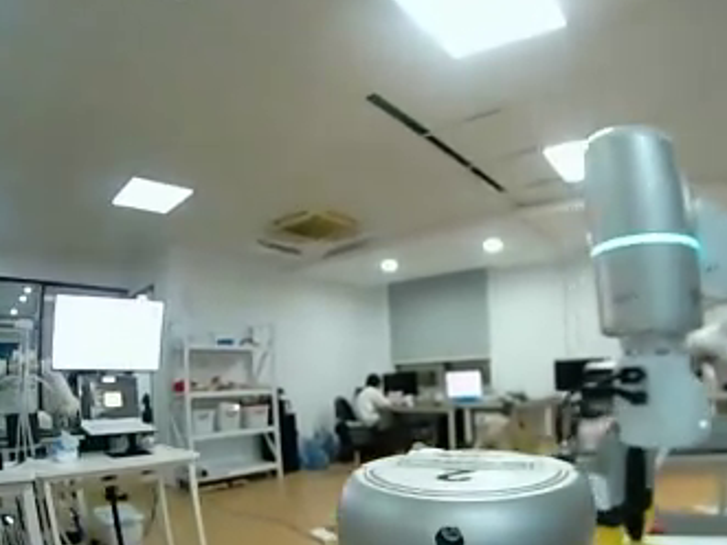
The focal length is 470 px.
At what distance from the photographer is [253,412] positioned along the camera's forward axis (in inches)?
193.97

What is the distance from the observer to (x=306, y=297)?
6.009 metres

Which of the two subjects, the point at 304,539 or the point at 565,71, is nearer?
the point at 565,71

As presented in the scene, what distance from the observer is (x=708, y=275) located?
35.7 cm

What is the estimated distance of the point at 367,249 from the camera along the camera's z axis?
525.2 centimetres

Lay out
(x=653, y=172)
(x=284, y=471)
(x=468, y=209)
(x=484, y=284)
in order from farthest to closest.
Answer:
(x=484, y=284)
(x=284, y=471)
(x=468, y=209)
(x=653, y=172)

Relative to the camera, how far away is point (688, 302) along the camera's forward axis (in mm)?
307

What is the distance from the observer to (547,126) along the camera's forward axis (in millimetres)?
2807

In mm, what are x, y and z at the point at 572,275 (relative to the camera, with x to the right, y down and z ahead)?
(2384, -13, 5006)

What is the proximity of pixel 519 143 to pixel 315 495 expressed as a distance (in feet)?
11.255

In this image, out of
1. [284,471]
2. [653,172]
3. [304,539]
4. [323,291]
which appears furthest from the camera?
[323,291]

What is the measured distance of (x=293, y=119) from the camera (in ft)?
9.394

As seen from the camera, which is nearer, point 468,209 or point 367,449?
point 468,209

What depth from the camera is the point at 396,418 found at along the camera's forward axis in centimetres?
568.2

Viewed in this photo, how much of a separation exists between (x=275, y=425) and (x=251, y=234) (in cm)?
209.7

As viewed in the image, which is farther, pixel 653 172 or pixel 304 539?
pixel 304 539

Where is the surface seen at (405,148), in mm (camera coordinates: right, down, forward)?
(261, -883, 3224)

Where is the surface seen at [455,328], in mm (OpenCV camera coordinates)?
(1144, 695, 5685)

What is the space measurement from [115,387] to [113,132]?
5.578 ft

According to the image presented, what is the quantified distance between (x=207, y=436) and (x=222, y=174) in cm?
251.3

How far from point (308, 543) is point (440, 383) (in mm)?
3342

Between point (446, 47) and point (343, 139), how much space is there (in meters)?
1.210

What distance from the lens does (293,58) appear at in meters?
2.288
